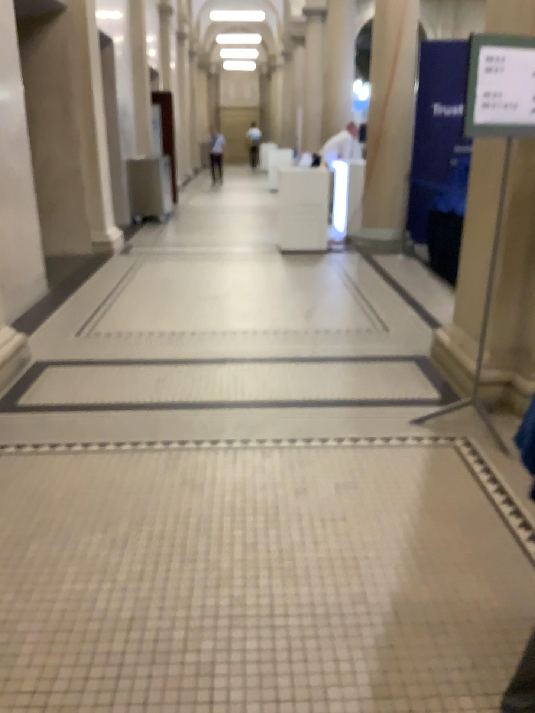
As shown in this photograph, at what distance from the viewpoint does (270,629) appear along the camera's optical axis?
185cm

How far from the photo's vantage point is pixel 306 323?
4.76 metres

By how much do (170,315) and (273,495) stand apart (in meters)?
2.71

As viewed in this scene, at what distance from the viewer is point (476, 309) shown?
3.24 m

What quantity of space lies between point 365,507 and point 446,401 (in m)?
1.17

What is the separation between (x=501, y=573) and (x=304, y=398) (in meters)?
1.59

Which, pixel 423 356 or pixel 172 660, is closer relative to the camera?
pixel 172 660

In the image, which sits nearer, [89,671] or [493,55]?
[89,671]

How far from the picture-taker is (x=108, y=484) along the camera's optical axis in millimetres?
2605

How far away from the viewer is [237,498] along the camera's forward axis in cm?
251

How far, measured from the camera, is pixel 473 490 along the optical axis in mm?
2545

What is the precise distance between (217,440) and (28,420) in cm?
103

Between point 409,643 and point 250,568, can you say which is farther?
point 250,568

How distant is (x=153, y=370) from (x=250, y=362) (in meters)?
0.64

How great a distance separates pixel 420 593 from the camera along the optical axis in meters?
1.99

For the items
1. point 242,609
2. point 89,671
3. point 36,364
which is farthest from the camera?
point 36,364

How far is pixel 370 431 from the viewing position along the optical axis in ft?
10.1

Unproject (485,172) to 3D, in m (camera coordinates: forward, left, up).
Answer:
(2.82, -1.02, 0.82)

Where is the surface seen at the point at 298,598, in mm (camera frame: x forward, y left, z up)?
(1968, -104, -817)

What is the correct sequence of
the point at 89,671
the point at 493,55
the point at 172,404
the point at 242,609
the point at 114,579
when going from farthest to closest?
the point at 172,404
the point at 493,55
the point at 114,579
the point at 242,609
the point at 89,671

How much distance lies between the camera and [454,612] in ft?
6.26

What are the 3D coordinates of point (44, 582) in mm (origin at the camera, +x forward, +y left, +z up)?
(2043, 752, -792)

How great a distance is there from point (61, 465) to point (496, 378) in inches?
91.7
